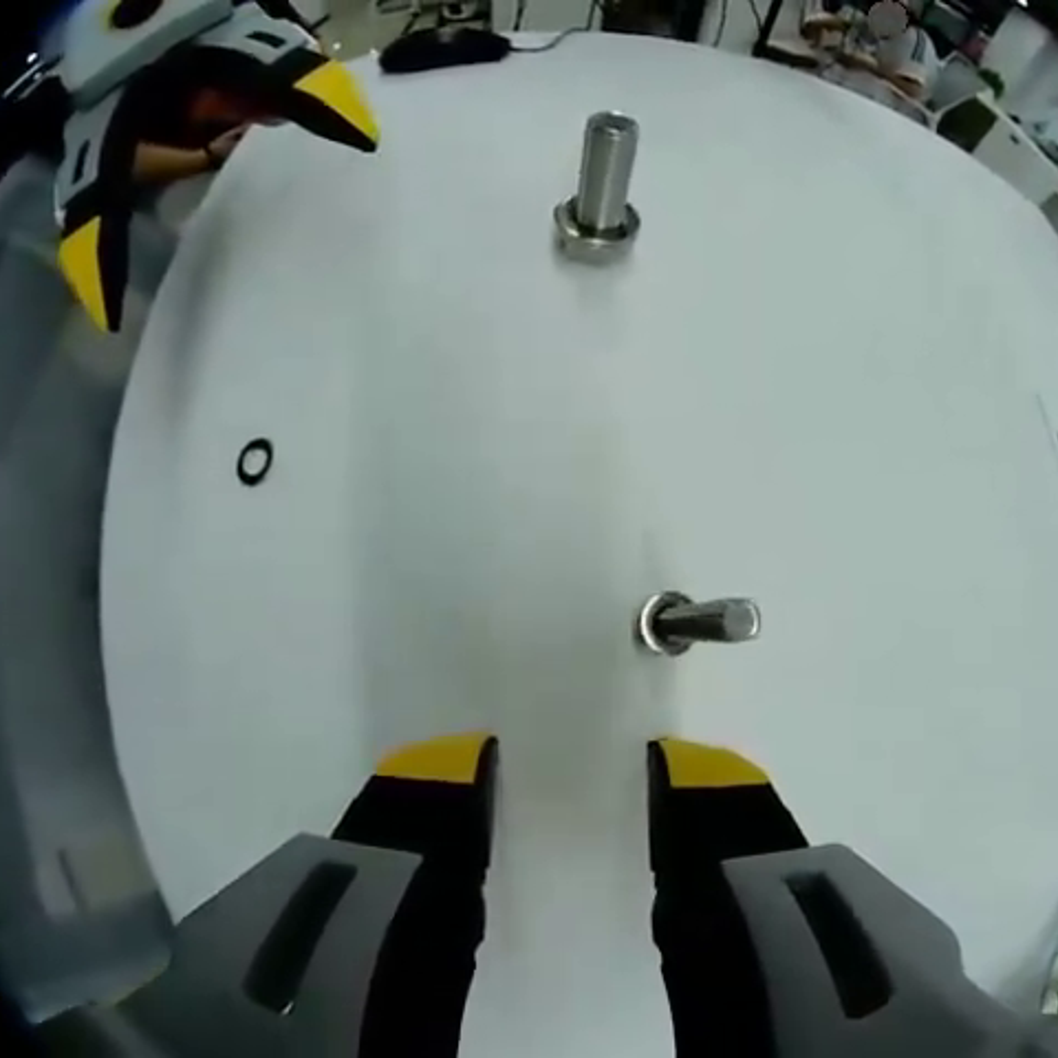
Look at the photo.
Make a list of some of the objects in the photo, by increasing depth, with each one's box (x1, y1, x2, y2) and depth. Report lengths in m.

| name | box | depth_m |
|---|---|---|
| silver metal bolt | [635, 591, 760, 657] | 0.129 |
| silver metal bolt | [555, 112, 641, 262] | 0.154 |

